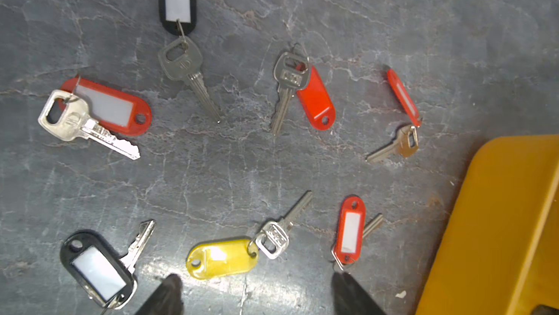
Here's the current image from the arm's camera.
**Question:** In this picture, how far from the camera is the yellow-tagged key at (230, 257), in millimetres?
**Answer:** 174 mm

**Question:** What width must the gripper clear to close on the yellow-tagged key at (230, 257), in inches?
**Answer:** 0.9 in

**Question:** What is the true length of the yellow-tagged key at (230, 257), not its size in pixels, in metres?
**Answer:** 0.048 m

